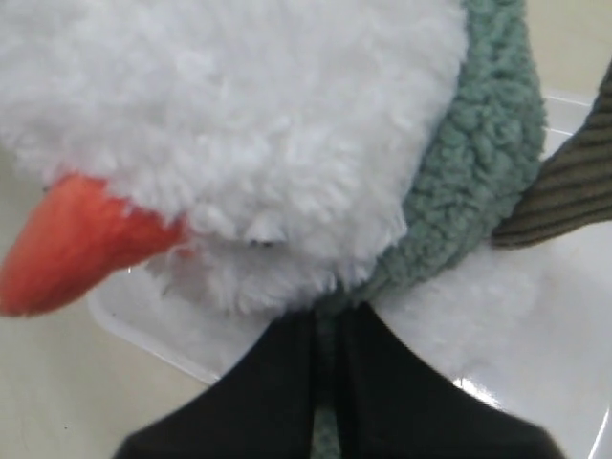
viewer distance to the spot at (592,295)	21 cm
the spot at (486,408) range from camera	6 cm
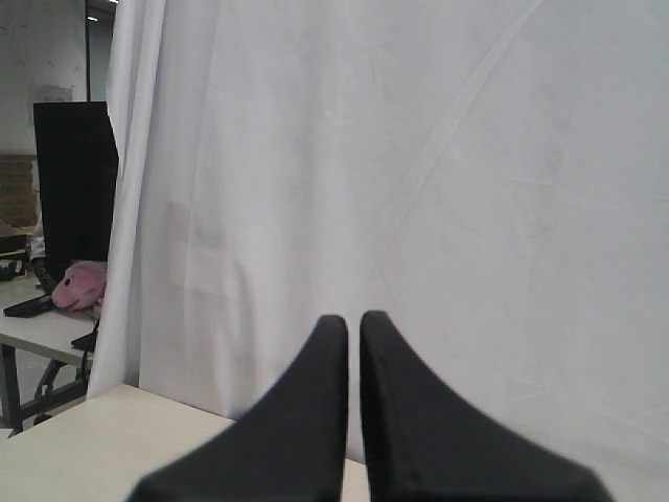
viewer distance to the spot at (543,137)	64 cm
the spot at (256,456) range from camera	6 cm
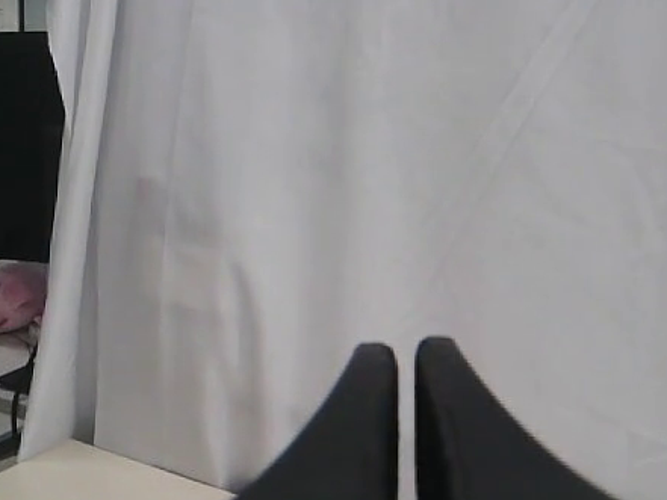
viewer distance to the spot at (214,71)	80 cm
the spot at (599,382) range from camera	68 cm
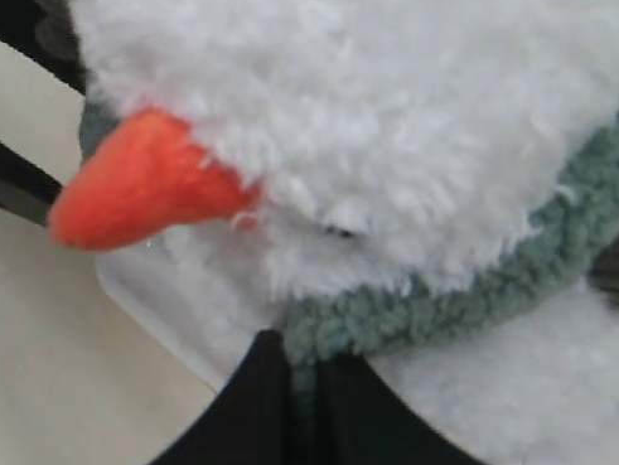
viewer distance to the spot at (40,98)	34 cm
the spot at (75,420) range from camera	25 cm
